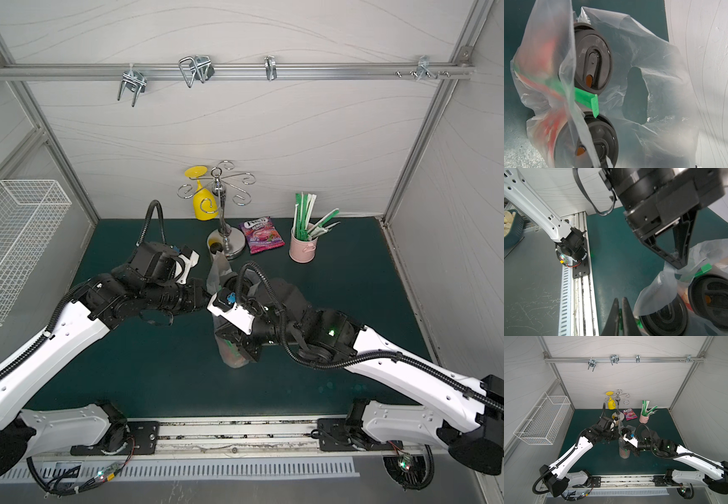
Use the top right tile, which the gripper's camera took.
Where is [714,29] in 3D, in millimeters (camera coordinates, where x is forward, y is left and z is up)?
(592, -349, 183)

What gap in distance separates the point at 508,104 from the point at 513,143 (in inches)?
2.76

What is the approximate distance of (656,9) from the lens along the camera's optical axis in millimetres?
607

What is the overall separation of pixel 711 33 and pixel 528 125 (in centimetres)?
66.6

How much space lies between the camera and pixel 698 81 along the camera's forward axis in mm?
655

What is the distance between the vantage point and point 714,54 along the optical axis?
0.60 metres

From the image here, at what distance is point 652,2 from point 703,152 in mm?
630

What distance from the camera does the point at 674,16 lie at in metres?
0.68

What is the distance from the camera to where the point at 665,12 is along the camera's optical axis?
0.65m

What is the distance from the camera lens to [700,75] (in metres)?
0.65

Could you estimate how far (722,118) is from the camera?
616 mm

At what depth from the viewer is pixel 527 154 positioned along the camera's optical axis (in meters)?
0.26

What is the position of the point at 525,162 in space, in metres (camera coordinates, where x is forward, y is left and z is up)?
(0.259, 0.180, -0.146)

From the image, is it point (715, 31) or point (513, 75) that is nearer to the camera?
point (513, 75)

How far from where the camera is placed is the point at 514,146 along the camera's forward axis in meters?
0.25

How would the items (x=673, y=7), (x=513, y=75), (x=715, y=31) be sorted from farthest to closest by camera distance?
(x=673, y=7), (x=715, y=31), (x=513, y=75)

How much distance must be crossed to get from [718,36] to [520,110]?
0.67m

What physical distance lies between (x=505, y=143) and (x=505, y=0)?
251 millimetres

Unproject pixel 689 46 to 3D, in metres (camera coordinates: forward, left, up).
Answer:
(0.657, -0.297, 0.142)

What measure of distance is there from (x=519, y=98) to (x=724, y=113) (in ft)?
2.28

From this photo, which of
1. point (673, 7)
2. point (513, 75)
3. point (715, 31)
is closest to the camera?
point (513, 75)

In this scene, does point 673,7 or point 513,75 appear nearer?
point 513,75
